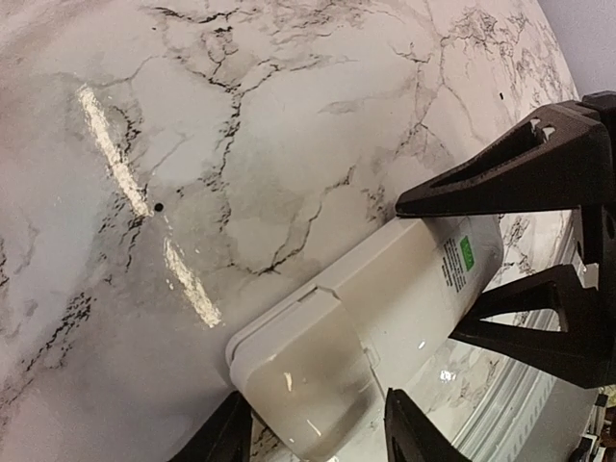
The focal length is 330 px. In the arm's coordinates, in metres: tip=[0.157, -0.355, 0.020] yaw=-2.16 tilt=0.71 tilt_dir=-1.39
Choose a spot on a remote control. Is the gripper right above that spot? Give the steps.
Remote control: pixel (385, 290)
Spot straight below the gripper: (317, 406)
Error right in the image ≈ 0.022 m
Error up in the image ≈ 0.037 m
Image right, in the arm's axes = (cos(yaw), sin(yaw)) = (cos(-2.16), sin(-2.16)) = (-0.556, -0.831)
Image up, in the arm's axes = (-sin(yaw), cos(yaw)) = (0.831, -0.556)
Move = error right × image right + error up × image up = 0.022 × (-0.556, -0.831) + 0.037 × (0.831, -0.556) = (0.019, -0.039) m
Goal = tip + move = (0.157, -0.355) + (0.019, -0.039) = (0.176, -0.394) m
Length of the move = √(0.019² + (-0.039)²) = 0.043 m
Lined up (within 0.02 m)? 0.043 ≥ 0.02, so no
